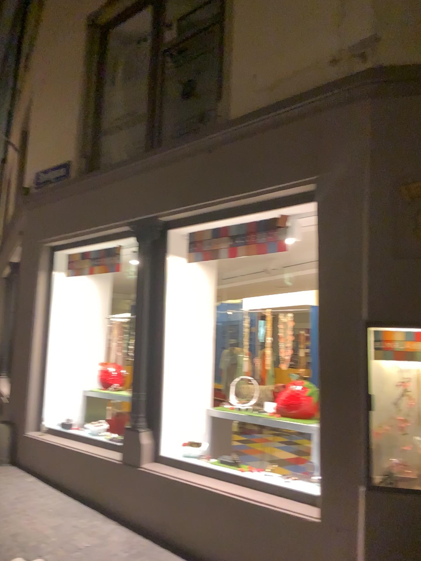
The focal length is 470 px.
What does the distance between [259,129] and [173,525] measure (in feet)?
10.6

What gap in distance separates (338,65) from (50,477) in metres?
4.76

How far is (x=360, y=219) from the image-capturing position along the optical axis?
10.0 feet

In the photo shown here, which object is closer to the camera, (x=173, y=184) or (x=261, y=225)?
(x=261, y=225)

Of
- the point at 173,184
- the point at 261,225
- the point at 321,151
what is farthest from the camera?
the point at 173,184

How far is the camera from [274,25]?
12.1 feet

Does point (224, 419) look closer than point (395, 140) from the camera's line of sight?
No

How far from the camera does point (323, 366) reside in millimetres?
3102

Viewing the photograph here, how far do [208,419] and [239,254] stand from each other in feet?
5.72

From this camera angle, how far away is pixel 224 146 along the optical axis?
12.8ft

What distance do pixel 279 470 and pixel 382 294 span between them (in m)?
1.62

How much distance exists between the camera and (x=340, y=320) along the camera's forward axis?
3070 mm

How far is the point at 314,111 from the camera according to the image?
3.36 m

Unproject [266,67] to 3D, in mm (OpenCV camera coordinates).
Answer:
(441, -1695, 3706)

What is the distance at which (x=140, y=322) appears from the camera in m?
4.51

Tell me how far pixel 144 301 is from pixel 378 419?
2416 millimetres

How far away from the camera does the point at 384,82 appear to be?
3.08 meters

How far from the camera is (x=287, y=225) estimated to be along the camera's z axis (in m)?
3.81

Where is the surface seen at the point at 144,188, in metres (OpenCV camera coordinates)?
(-0.64, -0.89, 4.52)

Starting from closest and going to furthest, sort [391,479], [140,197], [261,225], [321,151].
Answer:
[391,479] → [321,151] → [261,225] → [140,197]

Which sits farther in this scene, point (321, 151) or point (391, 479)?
point (321, 151)

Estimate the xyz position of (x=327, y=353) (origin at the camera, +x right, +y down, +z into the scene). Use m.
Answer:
(0.77, 0.48, 3.10)

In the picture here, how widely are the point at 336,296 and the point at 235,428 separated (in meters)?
1.85
